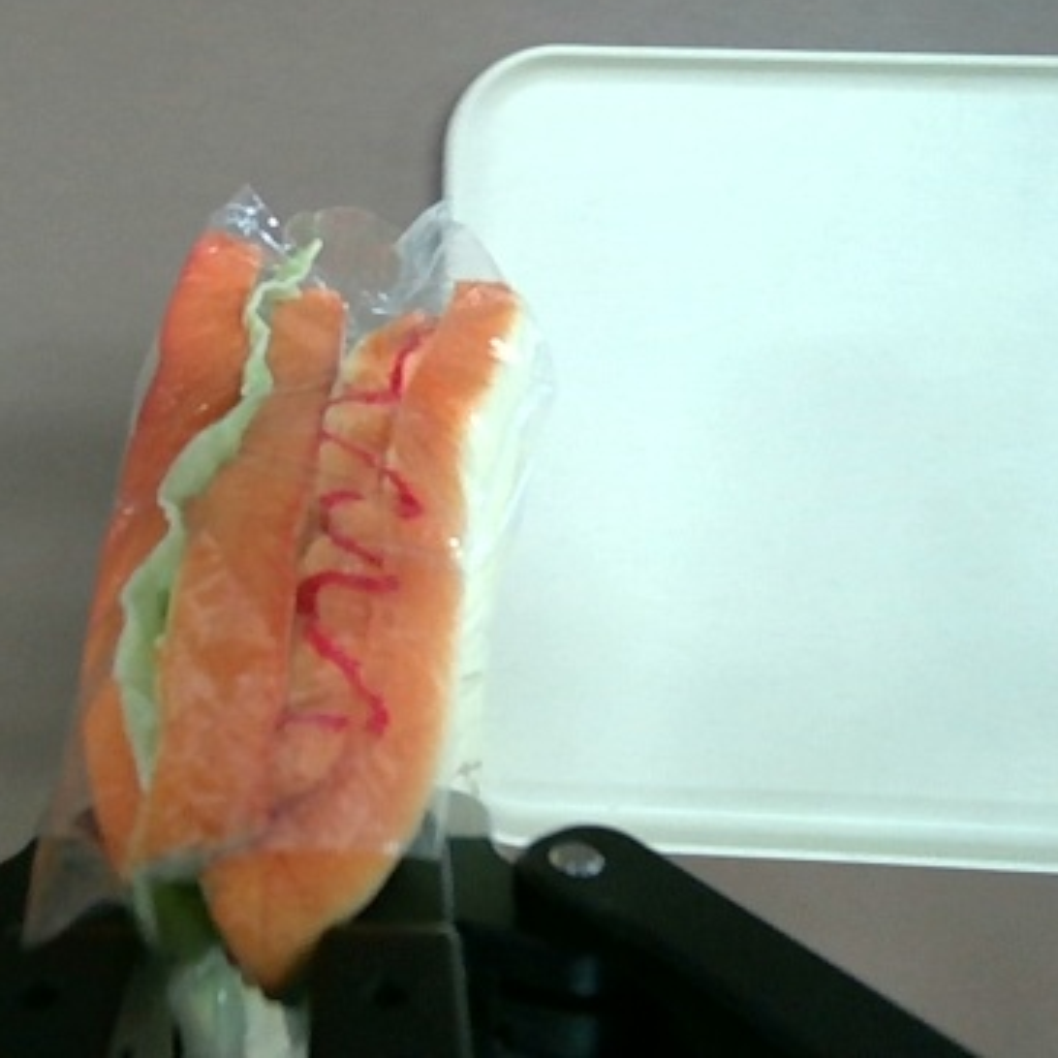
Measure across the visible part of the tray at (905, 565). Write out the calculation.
True size ≈ 26.9 cm
Edges: (863, 859), (879, 57)
Apparent size = √((879 - 863)² + (859 - 57)²) = 802 px
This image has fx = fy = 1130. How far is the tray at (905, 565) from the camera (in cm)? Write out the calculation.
Depth = focal length × true size / apparent size = 1130 × 26.9 / 802 = 37.9 cm
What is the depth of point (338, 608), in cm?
11.2
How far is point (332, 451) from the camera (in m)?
0.126
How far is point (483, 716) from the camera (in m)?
0.385
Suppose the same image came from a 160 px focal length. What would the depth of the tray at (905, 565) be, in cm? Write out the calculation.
Depth = focal length × true size / apparent size = 160 × 26.9 / 802 = 5.4 cm
